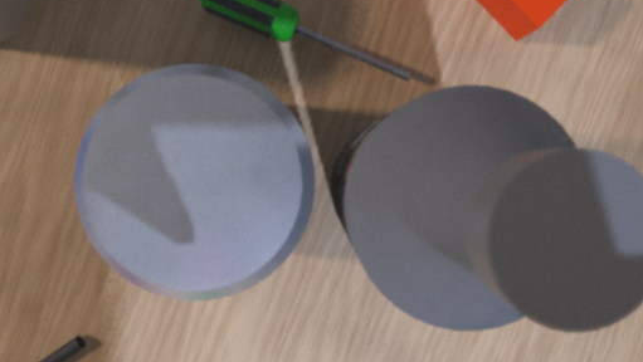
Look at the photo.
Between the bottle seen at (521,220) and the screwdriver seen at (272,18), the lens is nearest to the bottle.
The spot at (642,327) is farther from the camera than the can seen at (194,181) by 0.117 metres.
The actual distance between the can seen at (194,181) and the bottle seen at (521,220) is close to 0.107 metres.
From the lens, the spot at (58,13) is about 0.272 metres away.
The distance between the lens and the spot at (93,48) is 0.273 metres.
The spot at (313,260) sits 0.279 metres from the camera.
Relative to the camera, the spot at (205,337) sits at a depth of 0.279 metres.
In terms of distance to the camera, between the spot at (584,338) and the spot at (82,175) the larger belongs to the spot at (584,338).
